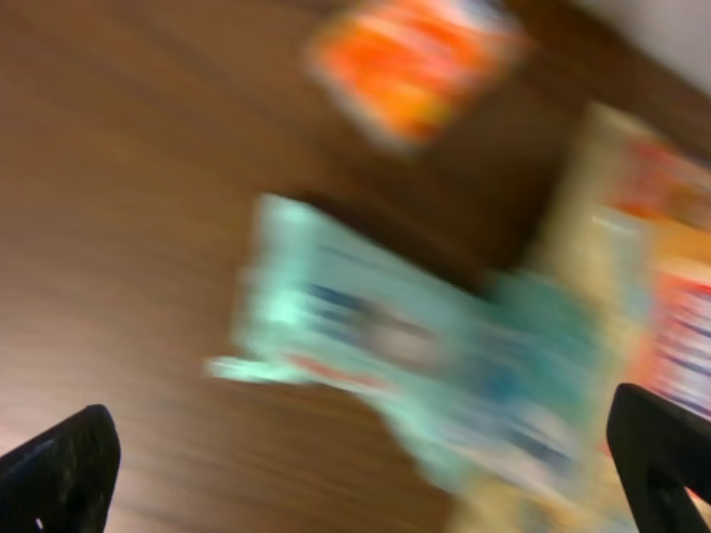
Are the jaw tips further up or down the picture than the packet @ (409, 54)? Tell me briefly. In the picture, the jaw tips appear further down.
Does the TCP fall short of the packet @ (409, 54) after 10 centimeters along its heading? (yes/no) Yes.
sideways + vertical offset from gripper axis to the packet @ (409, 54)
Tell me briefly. Shift 2.5 centimeters to the right and 6.8 centimeters up.
